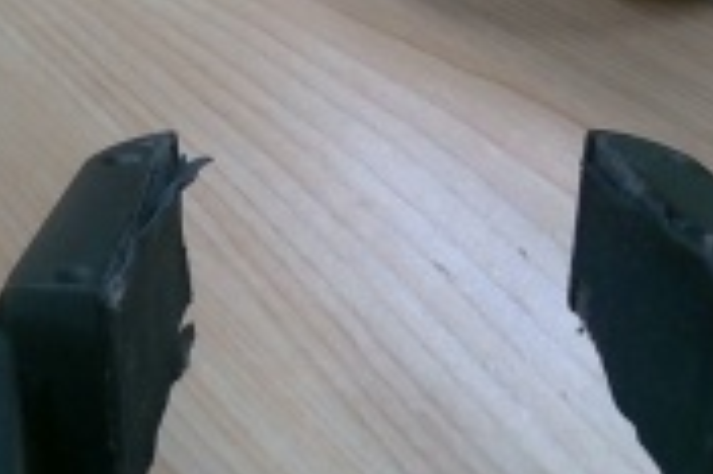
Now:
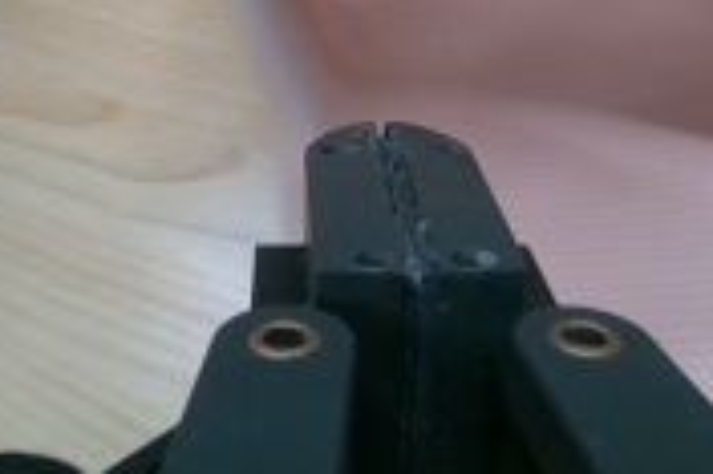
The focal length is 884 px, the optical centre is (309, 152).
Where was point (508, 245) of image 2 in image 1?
on the gripper
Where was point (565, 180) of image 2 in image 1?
out of view
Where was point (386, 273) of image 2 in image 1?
on the gripper
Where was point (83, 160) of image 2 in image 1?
out of view
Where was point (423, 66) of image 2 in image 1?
out of view
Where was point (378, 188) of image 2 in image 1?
on the gripper
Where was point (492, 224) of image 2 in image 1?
on the gripper
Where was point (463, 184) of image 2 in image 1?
on the gripper
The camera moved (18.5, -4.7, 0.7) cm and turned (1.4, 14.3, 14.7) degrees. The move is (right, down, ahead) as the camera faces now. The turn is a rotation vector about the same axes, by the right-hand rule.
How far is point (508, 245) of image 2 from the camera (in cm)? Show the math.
Match in image 1: it moves with the camera, so can't triangulate
Estimated depth ≈ 8.2 cm
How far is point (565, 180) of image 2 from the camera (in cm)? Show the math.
Match in image 1: out of view, so can't triangulate
Estimated depth ≈ 16.2 cm
